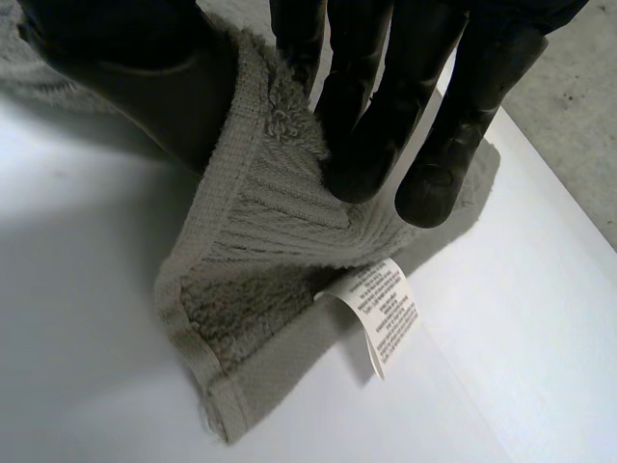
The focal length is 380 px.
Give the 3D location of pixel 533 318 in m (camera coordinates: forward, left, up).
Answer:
(0.267, -0.162, -0.064)

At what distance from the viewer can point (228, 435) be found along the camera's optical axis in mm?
112

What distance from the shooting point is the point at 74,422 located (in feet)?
0.314

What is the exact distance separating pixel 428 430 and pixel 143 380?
0.117m

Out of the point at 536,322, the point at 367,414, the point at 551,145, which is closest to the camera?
the point at 367,414

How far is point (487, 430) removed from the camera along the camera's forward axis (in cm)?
17.8

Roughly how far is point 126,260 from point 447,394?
150mm

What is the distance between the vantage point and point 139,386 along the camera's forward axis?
10.7cm

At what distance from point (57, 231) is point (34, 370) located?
0.041 metres

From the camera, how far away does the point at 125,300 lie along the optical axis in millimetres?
116

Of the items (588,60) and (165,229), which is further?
(588,60)

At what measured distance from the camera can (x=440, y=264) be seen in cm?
23.0

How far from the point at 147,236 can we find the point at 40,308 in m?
0.037

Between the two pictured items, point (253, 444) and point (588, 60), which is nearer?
point (253, 444)

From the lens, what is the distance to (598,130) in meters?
0.552

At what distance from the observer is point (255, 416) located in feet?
0.392

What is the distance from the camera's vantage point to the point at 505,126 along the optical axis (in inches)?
22.03

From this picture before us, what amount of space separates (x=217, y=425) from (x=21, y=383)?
52mm

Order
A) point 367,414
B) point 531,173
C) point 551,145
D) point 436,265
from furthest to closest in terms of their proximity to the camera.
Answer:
1. point 551,145
2. point 531,173
3. point 436,265
4. point 367,414

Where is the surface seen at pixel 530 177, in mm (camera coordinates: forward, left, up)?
(484, -290, 65)

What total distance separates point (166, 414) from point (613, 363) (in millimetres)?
368

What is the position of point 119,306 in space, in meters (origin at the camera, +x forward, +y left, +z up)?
(0.114, 0.056, -0.024)

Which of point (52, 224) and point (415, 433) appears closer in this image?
point (52, 224)
